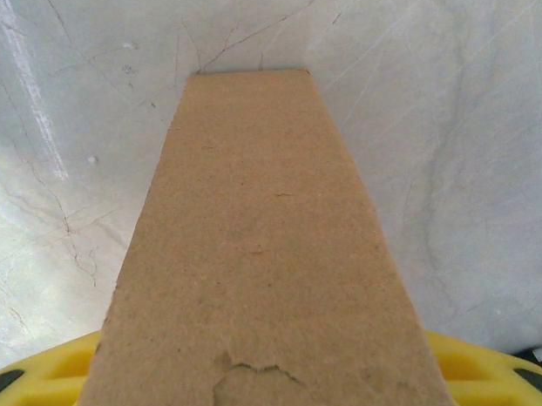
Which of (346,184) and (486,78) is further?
(486,78)

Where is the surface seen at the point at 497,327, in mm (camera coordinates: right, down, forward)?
(207, 114, 312)

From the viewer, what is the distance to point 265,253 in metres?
0.07

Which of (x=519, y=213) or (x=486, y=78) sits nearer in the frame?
(x=486, y=78)

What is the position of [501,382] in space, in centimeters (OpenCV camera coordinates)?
(4.3, 3.4, 6.4)

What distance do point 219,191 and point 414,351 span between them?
0.05 m

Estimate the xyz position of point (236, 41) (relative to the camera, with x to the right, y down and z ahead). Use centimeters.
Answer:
(-1.4, -6.5, 13.8)

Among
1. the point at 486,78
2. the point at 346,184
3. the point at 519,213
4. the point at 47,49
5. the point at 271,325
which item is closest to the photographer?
the point at 271,325

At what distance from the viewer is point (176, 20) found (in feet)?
0.43

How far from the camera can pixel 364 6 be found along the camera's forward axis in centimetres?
13.4

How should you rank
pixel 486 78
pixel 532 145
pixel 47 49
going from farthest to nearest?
pixel 532 145, pixel 486 78, pixel 47 49

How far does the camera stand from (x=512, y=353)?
35.1 centimetres

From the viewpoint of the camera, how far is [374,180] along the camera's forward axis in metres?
0.19

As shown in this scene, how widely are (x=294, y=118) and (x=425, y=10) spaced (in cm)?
7.8

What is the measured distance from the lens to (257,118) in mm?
112

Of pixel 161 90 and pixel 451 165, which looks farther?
pixel 451 165

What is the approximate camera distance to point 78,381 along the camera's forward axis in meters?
0.06

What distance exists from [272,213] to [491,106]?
0.15 m

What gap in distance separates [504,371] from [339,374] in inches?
1.54

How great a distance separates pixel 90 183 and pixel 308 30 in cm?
12.9

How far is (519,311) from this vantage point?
298 millimetres

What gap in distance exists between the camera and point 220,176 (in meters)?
0.09

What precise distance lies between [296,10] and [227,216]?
9.8 cm
